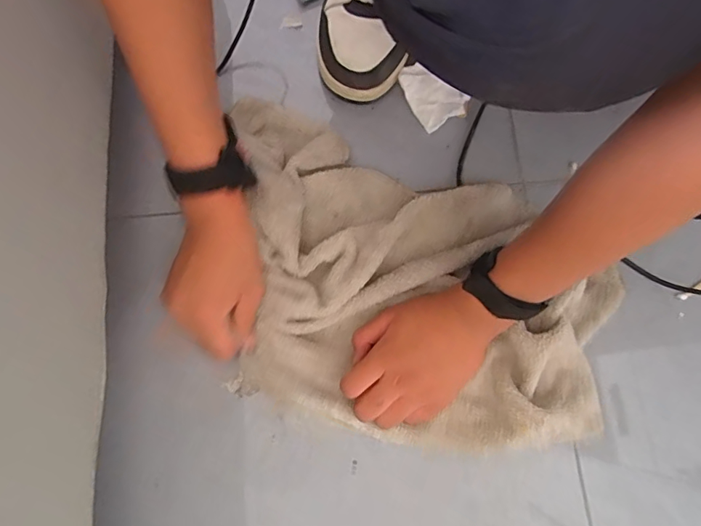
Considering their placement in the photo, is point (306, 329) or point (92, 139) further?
point (306, 329)

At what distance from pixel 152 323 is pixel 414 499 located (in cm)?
29.9

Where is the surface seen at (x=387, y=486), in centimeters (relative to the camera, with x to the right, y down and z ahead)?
(3.3, 19.9, 42.8)

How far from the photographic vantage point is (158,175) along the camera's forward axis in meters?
0.500

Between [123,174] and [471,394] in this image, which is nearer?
[471,394]

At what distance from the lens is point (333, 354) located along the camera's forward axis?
45.1 centimetres

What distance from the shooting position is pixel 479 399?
0.436m

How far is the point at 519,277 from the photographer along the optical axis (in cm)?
36.0

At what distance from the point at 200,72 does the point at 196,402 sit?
0.968 feet

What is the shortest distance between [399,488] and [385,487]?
0.042 feet

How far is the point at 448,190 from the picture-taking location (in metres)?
0.475

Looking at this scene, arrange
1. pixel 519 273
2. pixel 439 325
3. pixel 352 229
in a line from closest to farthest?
pixel 519 273 < pixel 439 325 < pixel 352 229

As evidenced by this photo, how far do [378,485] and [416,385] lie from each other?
104mm

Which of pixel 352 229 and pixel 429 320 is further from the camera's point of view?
pixel 352 229

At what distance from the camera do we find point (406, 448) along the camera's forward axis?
1.413ft

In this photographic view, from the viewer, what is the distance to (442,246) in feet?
1.566

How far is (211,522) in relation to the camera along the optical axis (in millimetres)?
424

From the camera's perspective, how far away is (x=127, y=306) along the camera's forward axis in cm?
47.3

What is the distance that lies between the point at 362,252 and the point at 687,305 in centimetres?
32.7

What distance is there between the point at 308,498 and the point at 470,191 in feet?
1.077

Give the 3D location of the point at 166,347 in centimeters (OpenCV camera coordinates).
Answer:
(-18.2, 8.4, 47.4)

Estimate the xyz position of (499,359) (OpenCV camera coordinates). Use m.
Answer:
(0.140, 0.090, 0.449)

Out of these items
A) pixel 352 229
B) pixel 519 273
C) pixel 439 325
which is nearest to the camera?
pixel 519 273
